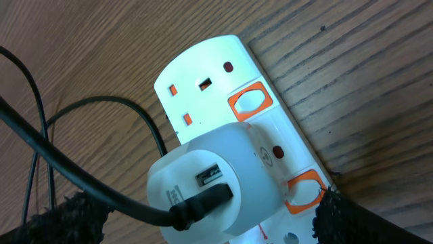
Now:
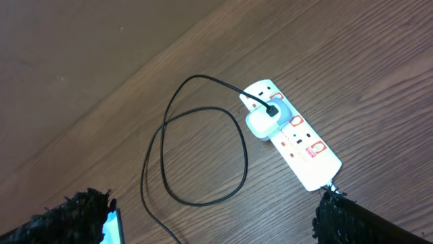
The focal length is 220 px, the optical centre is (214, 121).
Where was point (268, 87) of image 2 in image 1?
[229, 65]
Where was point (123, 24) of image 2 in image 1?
out of view
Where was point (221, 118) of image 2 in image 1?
[135, 126]
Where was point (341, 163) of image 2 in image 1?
out of view
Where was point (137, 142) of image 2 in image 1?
[22, 148]
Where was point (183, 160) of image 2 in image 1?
hidden
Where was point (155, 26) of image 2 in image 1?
out of view
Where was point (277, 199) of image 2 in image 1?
out of view
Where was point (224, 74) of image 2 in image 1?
[139, 12]
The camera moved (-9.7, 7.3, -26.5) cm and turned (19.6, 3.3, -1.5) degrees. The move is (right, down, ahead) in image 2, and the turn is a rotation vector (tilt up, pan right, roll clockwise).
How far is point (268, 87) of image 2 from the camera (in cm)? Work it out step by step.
In image 1: (229, 65)
Lens distortion: small
Corrected for the turn = (229, 65) rotated by (-19.6, -3.3, 1.5) degrees = (216, 142)
Parallax in y = 142 - 87 = 55 px
Pixels from centre = 142 - 121 = 21 px
Depth = (focal length * move down - pixels from centre * move ahead) / parallax = (220 * 7.3 - 21 * (-26.5)) / 55 = (1606 - (-556.5)) / 55 = 2162.5 / 55 = 39.3 cm
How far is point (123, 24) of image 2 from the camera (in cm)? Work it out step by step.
In image 1: out of view, so can't triangulate
Depth by eye ≈ 47.8 cm
